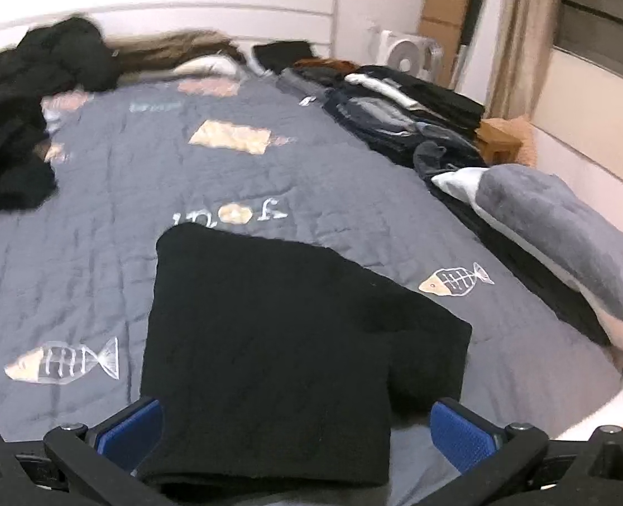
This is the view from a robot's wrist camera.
Quick check: how far is the spot at (554, 46) from the spot at (183, 4) in centimetres? Answer in JSON.
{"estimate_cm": 164.1}
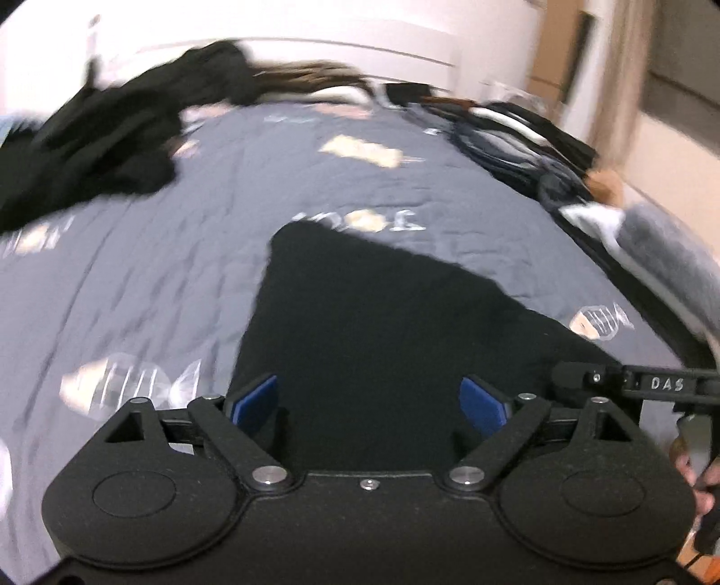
Quick check: how far is the spot at (284, 359) from the spot at (643, 307) in centimetres? Answer in JSON.
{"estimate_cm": 57.2}
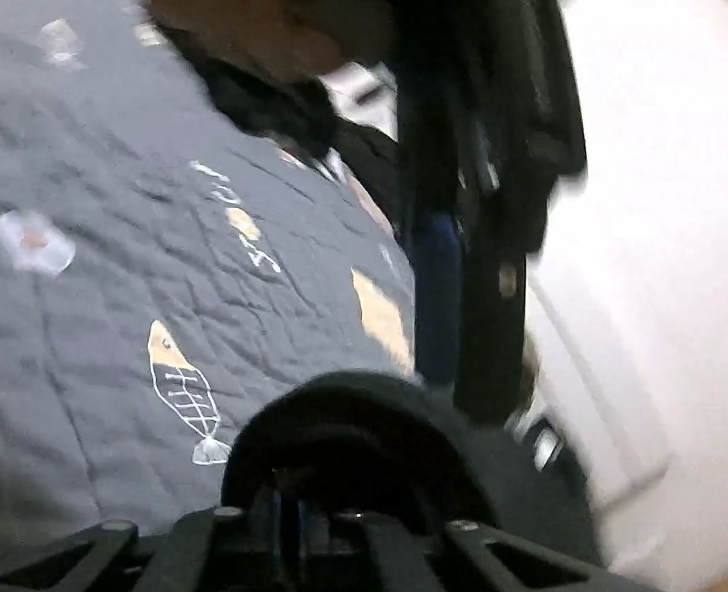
Quick check: how far is the spot at (488, 305) from the spot at (694, 336) in centimetres? Answer in JSON.
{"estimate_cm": 195.3}
